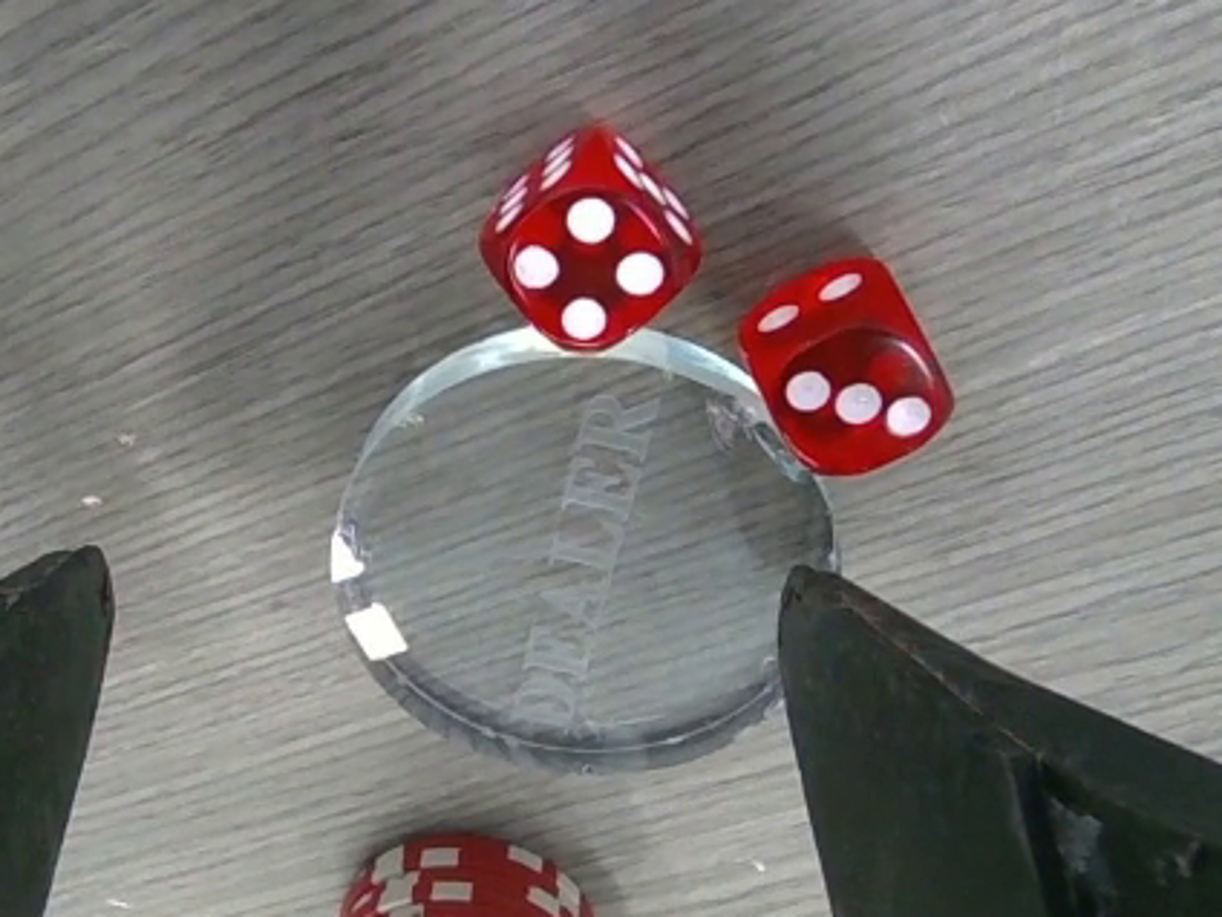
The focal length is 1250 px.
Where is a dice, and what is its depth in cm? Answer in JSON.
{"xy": [592, 249], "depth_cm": 12.5}
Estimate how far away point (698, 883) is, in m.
0.190
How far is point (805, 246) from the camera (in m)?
0.140
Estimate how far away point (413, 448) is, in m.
0.155
